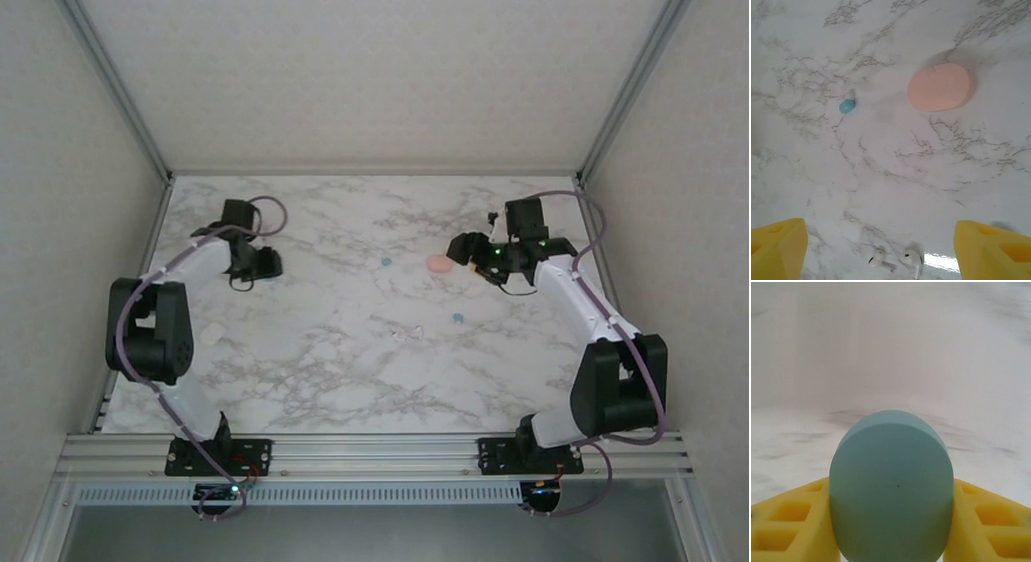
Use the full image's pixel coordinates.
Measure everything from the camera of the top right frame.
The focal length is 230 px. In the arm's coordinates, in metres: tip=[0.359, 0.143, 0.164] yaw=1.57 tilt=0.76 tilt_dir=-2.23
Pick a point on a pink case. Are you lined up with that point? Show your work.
Pink case: pixel (941, 87)
Spot straight below the gripper: (978, 175)
Offset right in the image ≈ -0.024 m
Offset up in the image ≈ 0.079 m
Image right, in the arm's axes = (cos(yaw), sin(yaw)) = (cos(1.57), sin(1.57)) = (0.001, 1.000)
Image up, in the arm's axes = (-sin(yaw), cos(yaw)) = (-1.000, 0.001)
Move = offset right · image right + offset up · image up = -0.024 · (0.001, 1.000) + 0.079 · (-1.000, 0.001) = (-0.079, -0.024) m
Goal = tip + move = (0.359, 0.143) + (-0.079, -0.024) = (0.280, 0.119) m
Length of the move = √((-0.079)² + (-0.024)²) = 0.083 m
Lined up (within 0.02 m)? 0.083 ≥ 0.02, so no
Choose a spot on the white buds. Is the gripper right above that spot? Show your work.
White buds: pixel (912, 261)
Spot straight below the gripper: (978, 175)
Offset right in the image ≈ -0.065 m
Offset up in the image ≈ -0.097 m
Image right, in the arm's axes = (cos(yaw), sin(yaw)) = (cos(1.57), sin(1.57)) = (0.001, 1.000)
Image up, in the arm's axes = (-sin(yaw), cos(yaw)) = (-1.000, 0.001)
Move = offset right · image right + offset up · image up = -0.065 · (0.001, 1.000) + (-0.097) · (-1.000, 0.001) = (0.097, -0.065) m
Goal = tip + move = (0.359, 0.143) + (0.097, -0.065) = (0.456, 0.078) m
Length of the move = √(0.097² + (-0.065)²) = 0.117 m
Lined up (within 0.02 m)? 0.117 ≥ 0.02, so no
